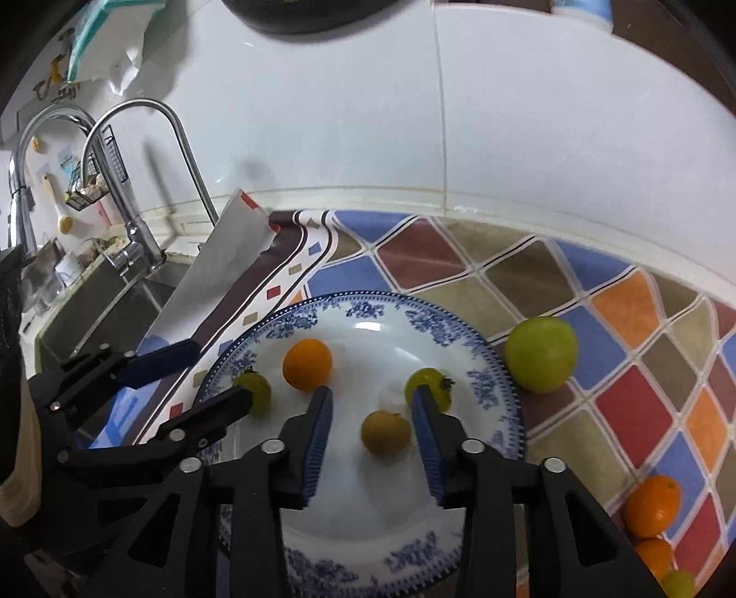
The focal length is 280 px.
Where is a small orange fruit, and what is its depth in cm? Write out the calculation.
Position in the image: (307, 362)
Opposite edges: (296, 388), (318, 340)
Apparent span = √((318 − 296)² + (388 − 340)²) = 53 px
Real span ≈ 3.4 cm
Distance = focal length × real span / apparent span = 280 × 3.4 / 53 = 18.0 cm
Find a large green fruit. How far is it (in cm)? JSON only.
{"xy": [540, 345], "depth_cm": 14.2}
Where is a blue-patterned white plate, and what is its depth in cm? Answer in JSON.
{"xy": [371, 532], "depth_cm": 11.7}
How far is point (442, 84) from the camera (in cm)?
16.9
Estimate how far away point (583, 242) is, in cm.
20.1
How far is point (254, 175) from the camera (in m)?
0.31
